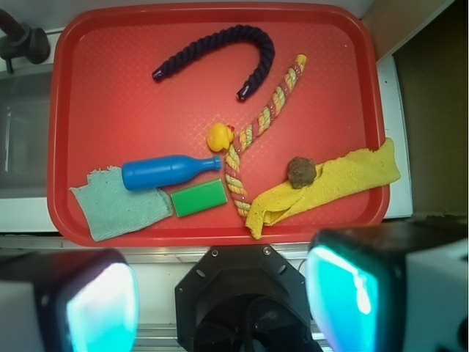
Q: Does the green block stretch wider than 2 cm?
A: Yes
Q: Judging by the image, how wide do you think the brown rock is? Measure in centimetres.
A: Roughly 3.4 cm
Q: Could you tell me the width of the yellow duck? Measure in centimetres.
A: Roughly 2.9 cm
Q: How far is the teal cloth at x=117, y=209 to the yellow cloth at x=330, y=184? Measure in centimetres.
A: Roughly 25.4 cm
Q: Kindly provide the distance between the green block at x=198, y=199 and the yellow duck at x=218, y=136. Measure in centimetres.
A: Roughly 7.5 cm
